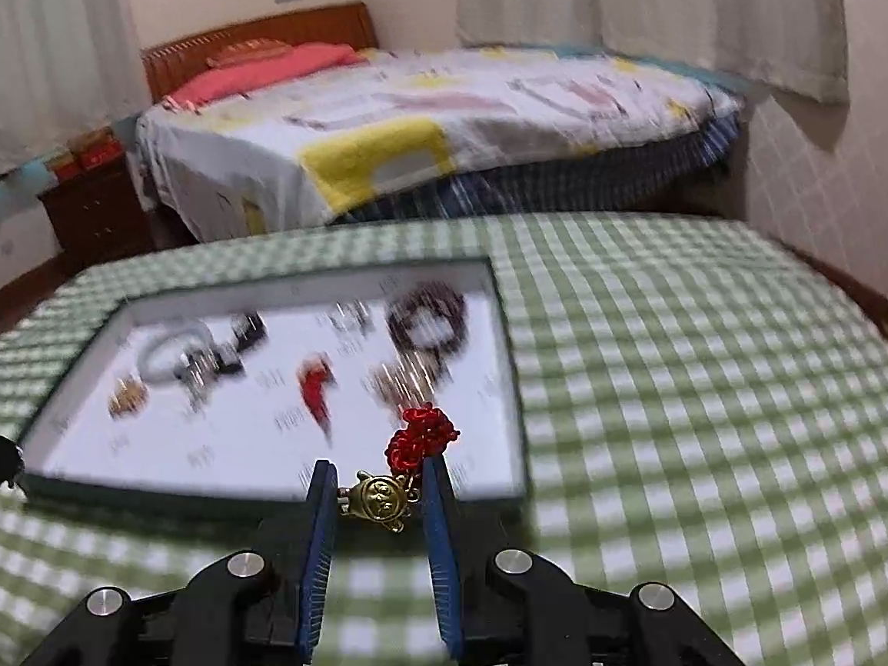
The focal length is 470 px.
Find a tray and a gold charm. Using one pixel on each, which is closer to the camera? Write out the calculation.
Tray: pixel (243, 454), depth ~ 26.9 cm
Gold charm: pixel (384, 502), depth ~ 12.5 cm
Depths: 12.5 < 26.9
Closer: gold charm
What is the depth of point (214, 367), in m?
0.329
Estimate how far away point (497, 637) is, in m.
0.061
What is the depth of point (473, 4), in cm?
166.2
